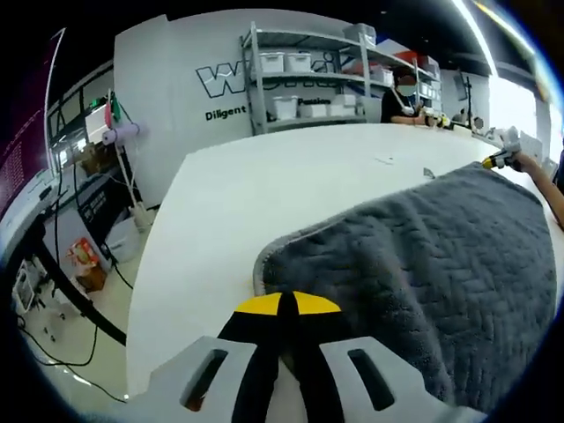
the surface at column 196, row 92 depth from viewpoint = 177 cm.
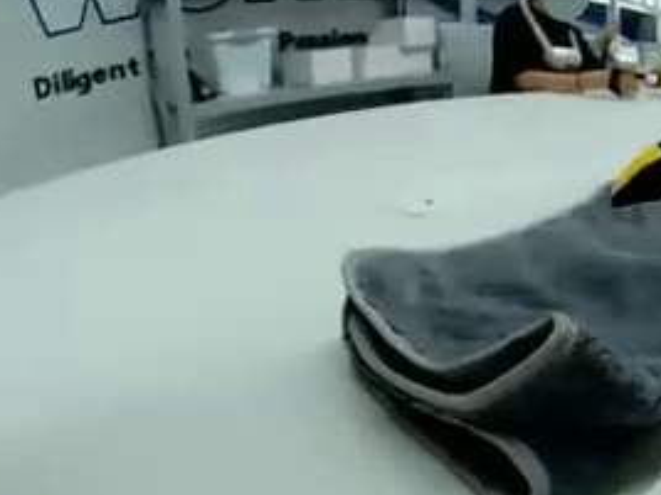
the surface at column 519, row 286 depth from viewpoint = 28 cm.
